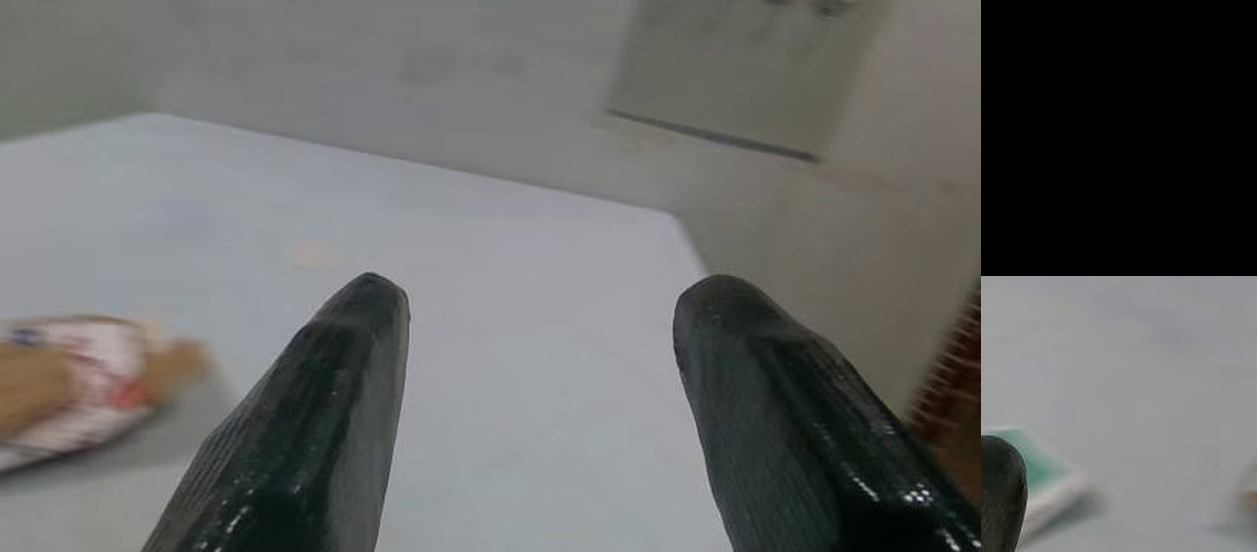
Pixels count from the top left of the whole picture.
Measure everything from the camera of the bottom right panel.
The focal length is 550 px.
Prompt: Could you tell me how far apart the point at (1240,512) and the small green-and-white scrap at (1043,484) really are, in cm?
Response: Straight line: 10.1 cm.

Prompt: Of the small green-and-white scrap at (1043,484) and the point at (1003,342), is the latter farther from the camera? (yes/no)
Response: yes

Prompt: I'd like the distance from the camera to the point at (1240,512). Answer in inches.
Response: Looks like 10.5 in.

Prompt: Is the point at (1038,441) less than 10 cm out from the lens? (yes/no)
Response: no

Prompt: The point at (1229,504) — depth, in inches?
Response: Approximately 10.7 in.

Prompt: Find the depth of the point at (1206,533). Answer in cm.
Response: Approximately 25.4 cm.

